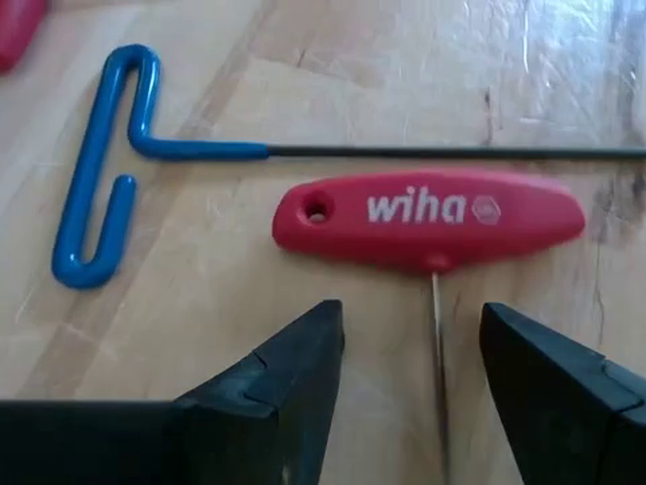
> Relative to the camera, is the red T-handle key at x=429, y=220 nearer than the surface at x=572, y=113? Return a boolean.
true
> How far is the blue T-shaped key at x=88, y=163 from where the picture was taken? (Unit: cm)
~12.7 cm
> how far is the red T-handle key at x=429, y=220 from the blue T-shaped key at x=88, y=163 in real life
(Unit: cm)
~9.5 cm
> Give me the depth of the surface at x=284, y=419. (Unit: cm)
~6.4 cm
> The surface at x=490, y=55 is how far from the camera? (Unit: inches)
~5.5 in
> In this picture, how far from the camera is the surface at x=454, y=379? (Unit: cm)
~10.4 cm
